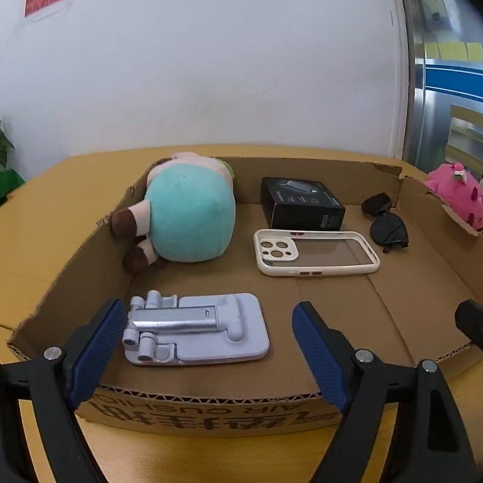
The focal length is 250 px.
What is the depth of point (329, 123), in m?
0.780
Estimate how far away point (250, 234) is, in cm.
32.3
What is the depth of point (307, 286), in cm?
23.5
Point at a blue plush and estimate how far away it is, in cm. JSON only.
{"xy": [193, 207], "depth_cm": 22.1}
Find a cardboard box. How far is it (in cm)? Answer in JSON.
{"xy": [397, 311], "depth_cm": 19.1}
